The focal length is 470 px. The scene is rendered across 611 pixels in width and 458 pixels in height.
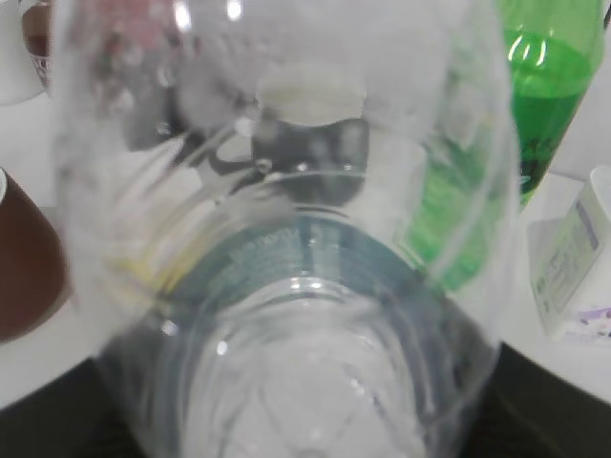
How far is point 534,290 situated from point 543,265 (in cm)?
2.0

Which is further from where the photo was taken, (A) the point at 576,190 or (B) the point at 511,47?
(A) the point at 576,190

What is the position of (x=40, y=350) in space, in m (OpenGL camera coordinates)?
(-0.152, -0.079, -0.270)

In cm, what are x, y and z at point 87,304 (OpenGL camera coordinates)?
(-12.8, -5.4, -27.3)

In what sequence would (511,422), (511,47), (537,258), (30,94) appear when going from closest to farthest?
(511,422) < (511,47) < (537,258) < (30,94)

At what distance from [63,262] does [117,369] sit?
243 millimetres

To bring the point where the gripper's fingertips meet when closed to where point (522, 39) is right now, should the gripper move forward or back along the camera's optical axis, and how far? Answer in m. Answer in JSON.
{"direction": "forward", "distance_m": 0.076}

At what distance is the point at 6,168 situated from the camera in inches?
14.54

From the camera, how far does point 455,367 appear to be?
7.9 cm

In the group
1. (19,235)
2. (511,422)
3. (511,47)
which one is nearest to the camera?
(511,422)

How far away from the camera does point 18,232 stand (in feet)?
0.809

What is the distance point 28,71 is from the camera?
1.384 ft

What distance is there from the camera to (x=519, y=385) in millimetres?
71

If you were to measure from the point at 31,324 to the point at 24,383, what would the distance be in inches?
1.28

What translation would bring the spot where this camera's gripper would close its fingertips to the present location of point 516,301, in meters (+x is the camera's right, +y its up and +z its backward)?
(0.130, -0.030, -0.168)

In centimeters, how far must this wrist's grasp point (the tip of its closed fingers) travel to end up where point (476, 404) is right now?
5.8

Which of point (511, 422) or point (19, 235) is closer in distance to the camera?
point (511, 422)

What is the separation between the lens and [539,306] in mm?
284

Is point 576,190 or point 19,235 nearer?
point 19,235

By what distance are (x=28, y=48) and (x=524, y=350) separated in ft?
1.333

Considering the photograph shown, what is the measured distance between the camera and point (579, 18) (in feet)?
0.673

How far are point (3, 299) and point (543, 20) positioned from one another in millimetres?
292

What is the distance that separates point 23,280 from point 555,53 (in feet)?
0.926

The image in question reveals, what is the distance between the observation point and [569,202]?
348mm

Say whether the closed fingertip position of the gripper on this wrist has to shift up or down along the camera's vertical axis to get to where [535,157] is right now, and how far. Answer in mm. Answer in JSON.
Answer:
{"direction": "up", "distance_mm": 50}

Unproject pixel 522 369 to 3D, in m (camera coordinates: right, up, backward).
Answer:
(0.035, -0.026, -0.076)

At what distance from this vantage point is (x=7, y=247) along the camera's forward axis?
0.788 ft
